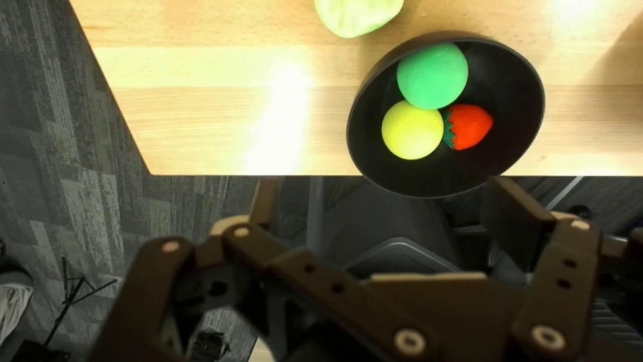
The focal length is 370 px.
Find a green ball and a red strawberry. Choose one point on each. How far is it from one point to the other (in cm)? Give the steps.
Green ball: pixel (432, 75), depth ≈ 29.5 cm
Red strawberry: pixel (471, 126), depth ≈ 35.0 cm
Gap across the image ≈ 6.3 cm
Depth gap = 35.0 − 29.5 = 5.5 cm
Total distance = √(gap across the image² + depth gap²) = √(6.3² + 5.5²) = 8.4 cm
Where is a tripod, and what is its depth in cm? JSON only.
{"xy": [65, 309], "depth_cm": 211.1}
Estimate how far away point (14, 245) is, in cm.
183.9
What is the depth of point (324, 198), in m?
1.489
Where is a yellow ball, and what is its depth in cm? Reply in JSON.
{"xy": [412, 130], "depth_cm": 33.6}
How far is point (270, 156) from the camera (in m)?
0.430
